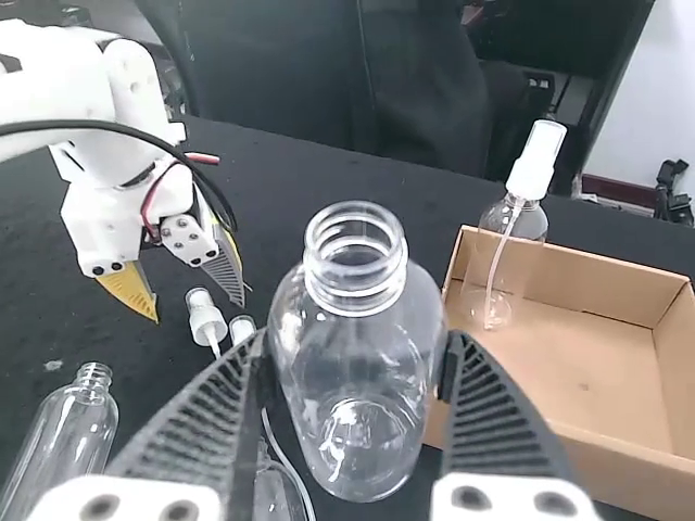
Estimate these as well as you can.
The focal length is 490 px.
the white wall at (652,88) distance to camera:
149.9 cm.
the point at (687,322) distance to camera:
29.7 cm.
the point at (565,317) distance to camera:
35.2 cm.
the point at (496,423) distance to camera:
9.4 cm.
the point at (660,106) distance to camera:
148.2 cm.
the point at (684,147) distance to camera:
139.9 cm.
